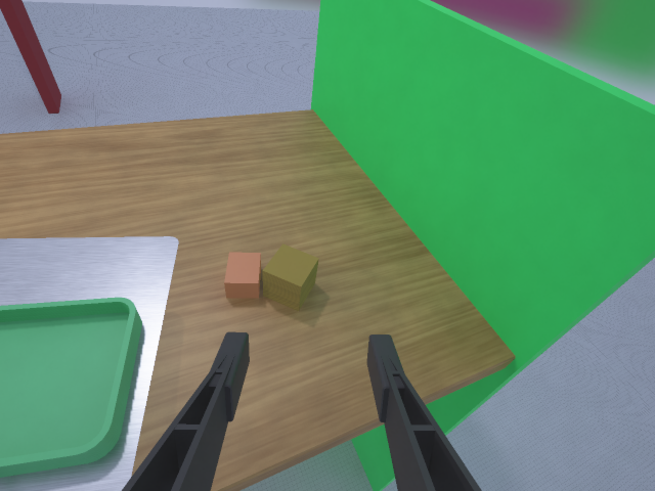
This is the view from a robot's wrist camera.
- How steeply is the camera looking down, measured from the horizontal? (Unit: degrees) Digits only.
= 45
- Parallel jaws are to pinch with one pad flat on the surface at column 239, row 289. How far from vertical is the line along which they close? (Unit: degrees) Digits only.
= 90
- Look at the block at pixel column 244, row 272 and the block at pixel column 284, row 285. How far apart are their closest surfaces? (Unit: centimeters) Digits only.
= 0.5
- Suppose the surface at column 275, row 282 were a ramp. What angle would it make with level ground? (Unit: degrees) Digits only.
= 89
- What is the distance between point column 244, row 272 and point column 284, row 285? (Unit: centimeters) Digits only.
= 5.2
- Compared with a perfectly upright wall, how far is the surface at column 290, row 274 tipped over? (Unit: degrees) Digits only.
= 89
